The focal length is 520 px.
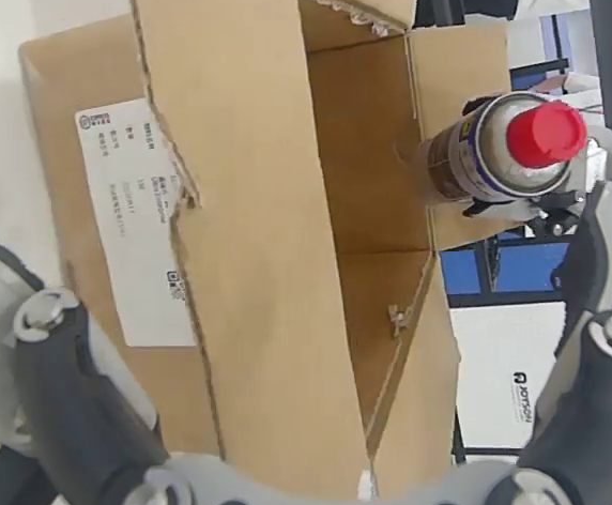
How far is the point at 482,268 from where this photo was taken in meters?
1.134

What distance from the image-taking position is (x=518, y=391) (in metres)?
3.400

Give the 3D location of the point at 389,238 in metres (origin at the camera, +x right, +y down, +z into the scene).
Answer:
(0.079, -0.013, 0.484)

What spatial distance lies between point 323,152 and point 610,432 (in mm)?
421

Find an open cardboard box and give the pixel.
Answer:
[255, 190]

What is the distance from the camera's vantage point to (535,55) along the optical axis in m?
2.723

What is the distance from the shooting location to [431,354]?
0.416m

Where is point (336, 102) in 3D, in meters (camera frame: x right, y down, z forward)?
(0.027, -0.136, 0.455)

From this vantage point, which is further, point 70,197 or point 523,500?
point 70,197

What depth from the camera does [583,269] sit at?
0.100 meters

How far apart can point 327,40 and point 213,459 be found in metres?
0.386

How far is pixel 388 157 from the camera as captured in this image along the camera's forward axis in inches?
18.02

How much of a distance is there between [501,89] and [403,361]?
27.7cm

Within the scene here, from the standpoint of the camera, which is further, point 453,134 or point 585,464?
point 453,134

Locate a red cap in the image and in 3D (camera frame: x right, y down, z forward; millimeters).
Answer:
[545,133], at (127, -62, 257)

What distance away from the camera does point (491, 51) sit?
447 mm

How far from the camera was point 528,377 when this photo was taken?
335.0cm

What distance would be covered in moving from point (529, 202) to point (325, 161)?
0.642 ft

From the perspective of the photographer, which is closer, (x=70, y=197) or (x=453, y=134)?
(x=70, y=197)
